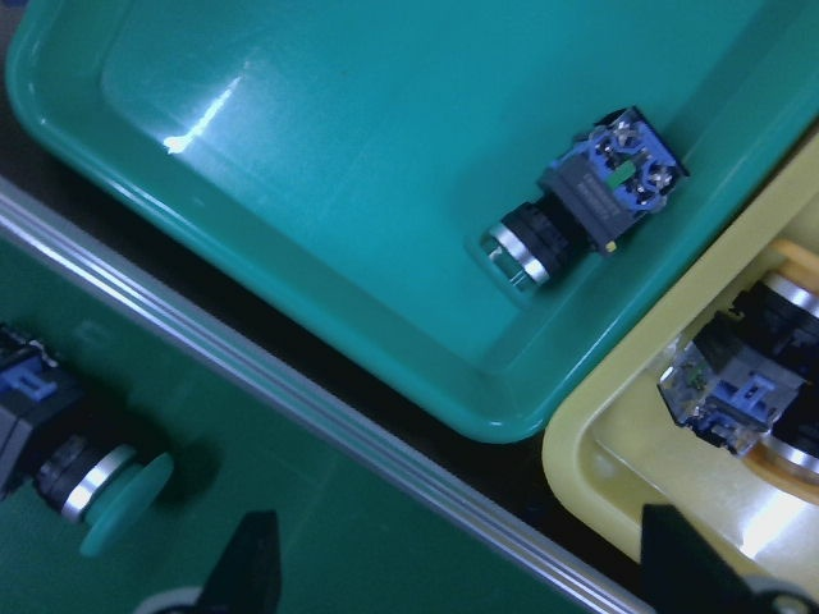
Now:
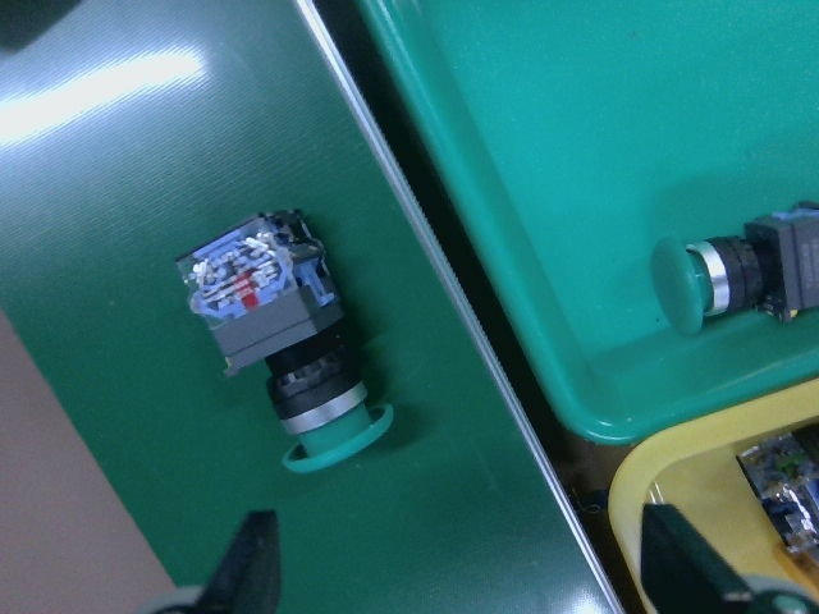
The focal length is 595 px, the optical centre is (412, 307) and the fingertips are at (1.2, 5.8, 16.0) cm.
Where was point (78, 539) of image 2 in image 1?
out of view
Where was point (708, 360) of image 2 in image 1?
[574, 318]
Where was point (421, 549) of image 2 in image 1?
out of view
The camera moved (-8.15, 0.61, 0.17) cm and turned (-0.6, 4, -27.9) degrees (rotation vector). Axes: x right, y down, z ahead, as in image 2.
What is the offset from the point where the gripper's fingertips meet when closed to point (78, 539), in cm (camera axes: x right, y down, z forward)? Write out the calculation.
Same point in image 1: out of view, so can't triangulate
Depth ≈ 31.9 cm
Right of the camera = (x − centre x) × depth / focal length = (78 − 412) × 31.9 / 595 = -17.9 cm
Down from the camera = (y − centre y) × depth / focal length = (539 − 307) × 31.9 / 595 = 12.4 cm
From the fingertips = (right, down, depth) − fingertips = (-17.9, 12.4, 31.9) − (1.2, 5.8, 16.0) = (-19.1, 6.6, 15.9) cm
Between the fingers? no
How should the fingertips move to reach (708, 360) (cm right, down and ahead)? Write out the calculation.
Same point in image 1: (574, 318)
Lens distortion: small
Without the rotation = (574, 318) rotated by (0.6, -4, 27.9) degrees = (510, 375)
Parallax in x = 510 − 708 = -198 px
Pixels from centre = 510 − 412 = 98 px
Depth = (focal length × move right − pixels from centre × move ahead) / parallax = (595 × (-8.15) − 98 × 0.17) / (-198) = (-4849.25 − 16.66) / (-198) = -4865.91 / (-198) = 24.6 cm
Right of the camera = (x − centre x) × depth / focal length = (708 − 412) × 24.6 / 595 = 12.2 cm
Down from the camera = (y − centre y) × depth / focal length = (360 − 307) × 24.6 / 595 = 2.2 cm
From the fingertips = (right, down, depth) − fingertips = (12.2, 2.2, 24.6) − (1.2, 5.8, 16.0) = (11.0, -3.6, 8.6) cm
Between the fingers? no
